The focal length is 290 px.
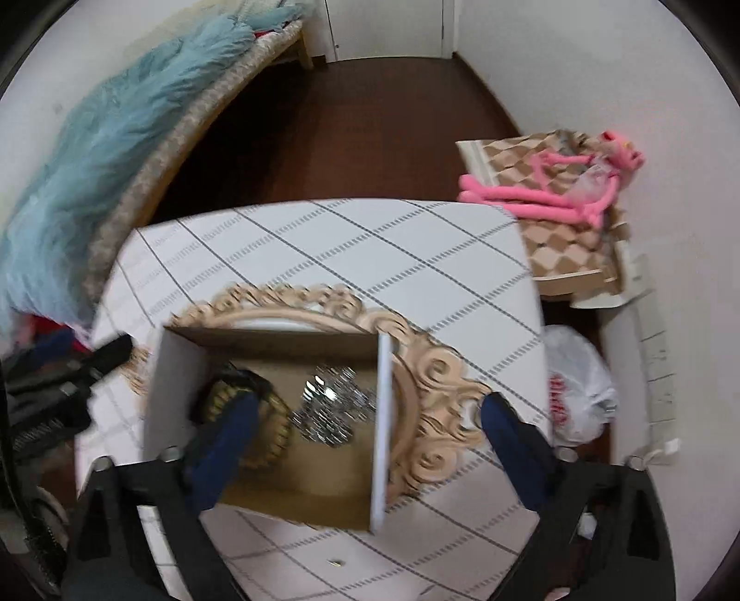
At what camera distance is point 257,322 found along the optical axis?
25.2 cm

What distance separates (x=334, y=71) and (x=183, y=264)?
6.325 feet

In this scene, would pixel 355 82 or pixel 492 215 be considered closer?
pixel 492 215

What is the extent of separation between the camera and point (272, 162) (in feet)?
3.306

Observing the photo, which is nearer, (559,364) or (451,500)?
(451,500)

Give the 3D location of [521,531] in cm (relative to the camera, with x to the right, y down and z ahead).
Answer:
(12.8, 18.2, 16.0)

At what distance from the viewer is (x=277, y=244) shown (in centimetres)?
28.4

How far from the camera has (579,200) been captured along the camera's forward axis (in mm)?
467

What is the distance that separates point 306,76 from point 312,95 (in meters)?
0.411

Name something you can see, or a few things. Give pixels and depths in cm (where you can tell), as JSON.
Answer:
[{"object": "cardboard box", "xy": [178, 370], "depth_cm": 19.7}, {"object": "silver chain", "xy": [331, 412]}]

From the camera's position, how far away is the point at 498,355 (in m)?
0.221

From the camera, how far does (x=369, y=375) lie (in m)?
0.222

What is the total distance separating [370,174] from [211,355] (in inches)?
34.82

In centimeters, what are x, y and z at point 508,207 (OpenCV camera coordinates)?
(30.4, -23.2, 53.6)

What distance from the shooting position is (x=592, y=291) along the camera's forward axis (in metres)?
0.474

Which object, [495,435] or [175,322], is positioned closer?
[495,435]

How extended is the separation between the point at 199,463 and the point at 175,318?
263 millimetres

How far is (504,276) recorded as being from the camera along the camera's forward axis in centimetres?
24.7
